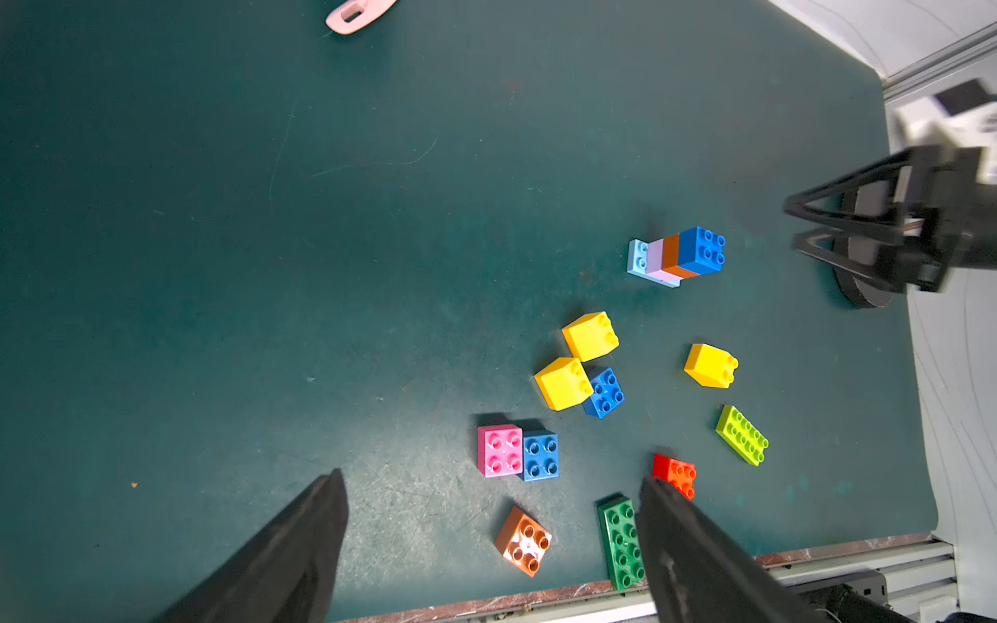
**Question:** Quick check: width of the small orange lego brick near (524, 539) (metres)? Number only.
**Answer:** 0.038

